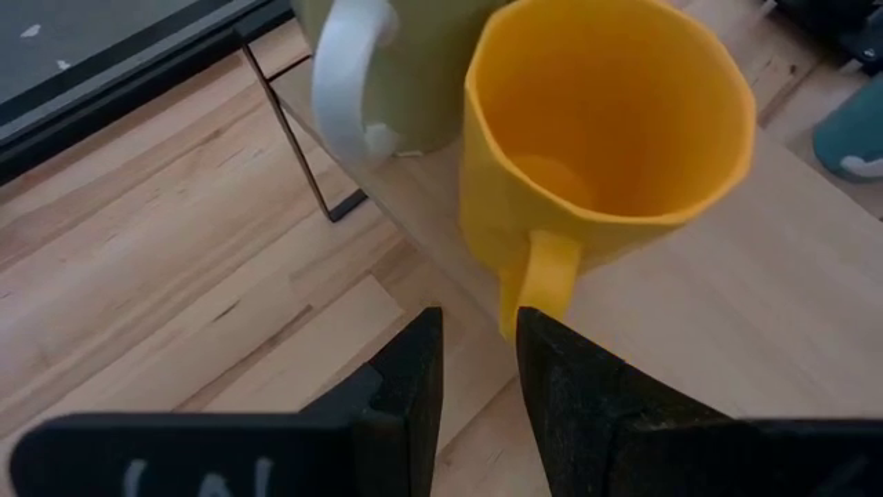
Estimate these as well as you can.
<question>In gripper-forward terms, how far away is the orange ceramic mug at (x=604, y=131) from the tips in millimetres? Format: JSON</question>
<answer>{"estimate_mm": 98}</answer>
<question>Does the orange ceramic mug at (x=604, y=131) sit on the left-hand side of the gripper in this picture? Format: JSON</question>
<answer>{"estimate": false}</answer>
